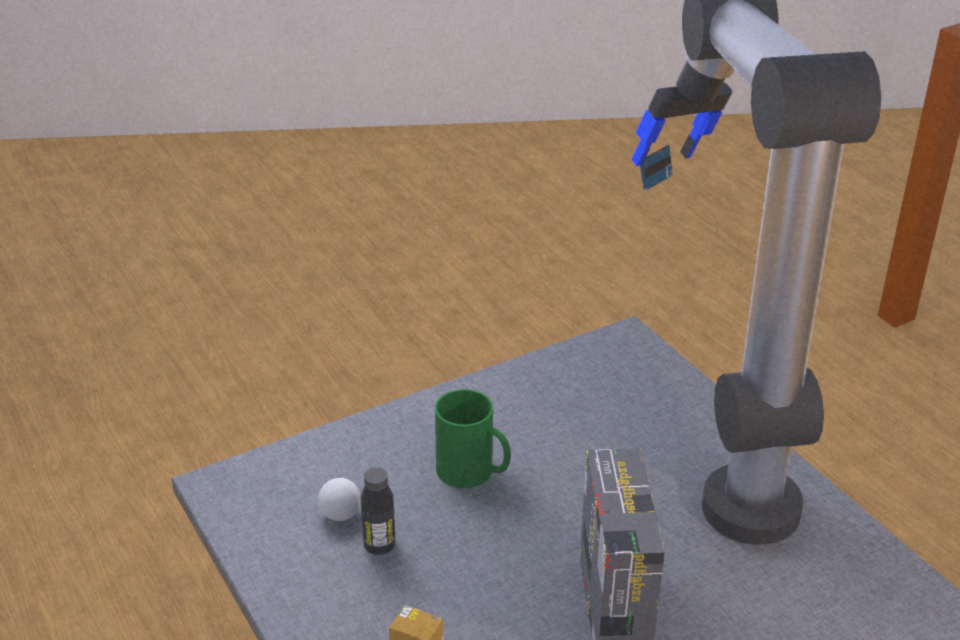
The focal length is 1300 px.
pixel column 437, row 629 depth value (cm): 135
the ball at column 339, row 499 depth (from camera) (cm): 171
the card at column 656, row 168 z-depth (cm): 205
